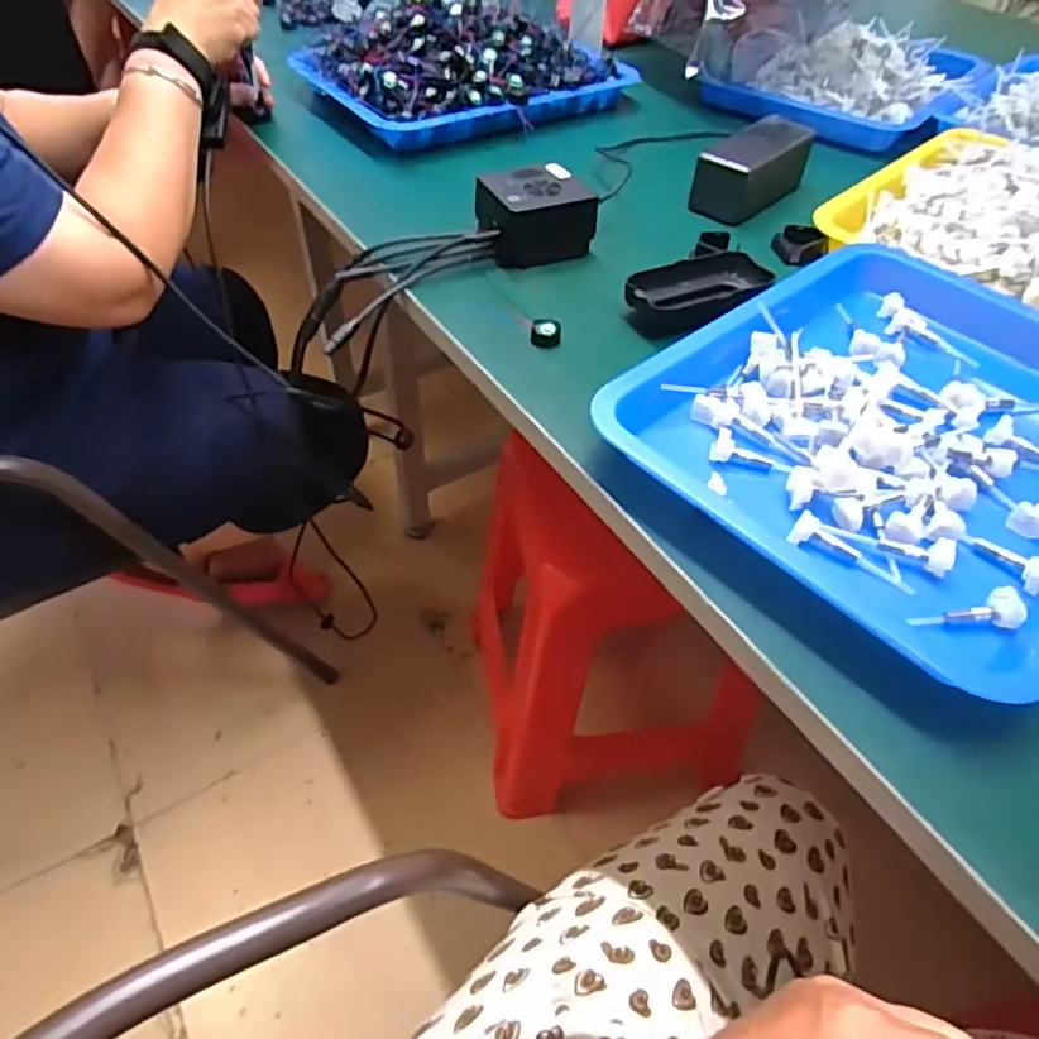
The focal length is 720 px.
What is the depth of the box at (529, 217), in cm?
58.2
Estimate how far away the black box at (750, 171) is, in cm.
65.7
